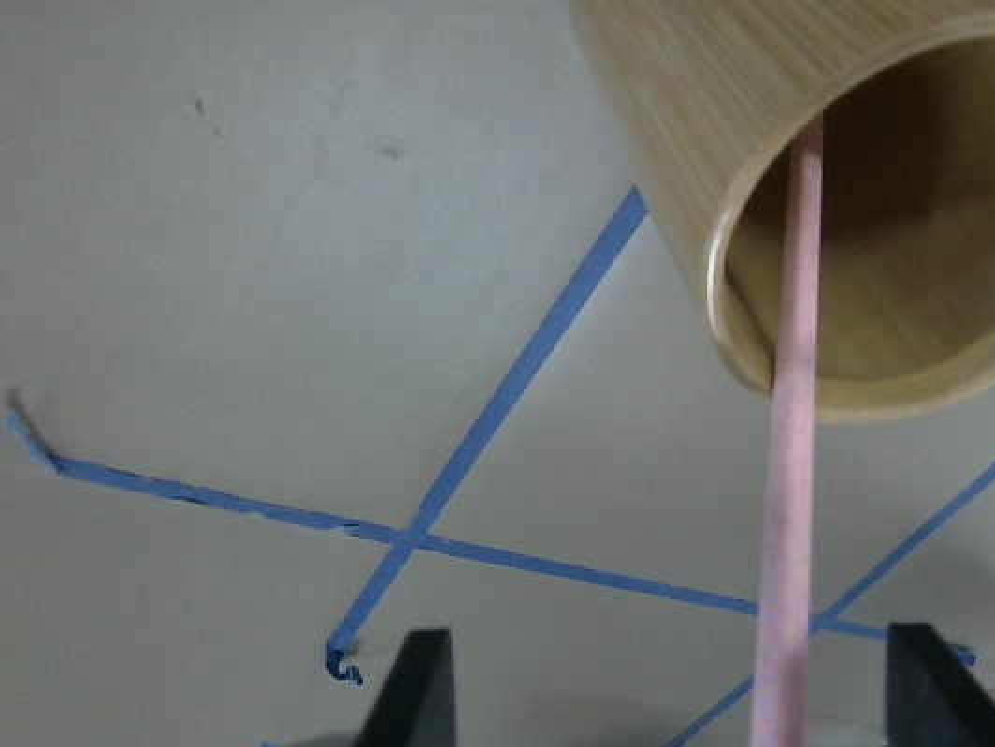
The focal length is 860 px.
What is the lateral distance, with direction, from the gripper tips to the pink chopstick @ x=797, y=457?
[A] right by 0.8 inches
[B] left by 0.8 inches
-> A
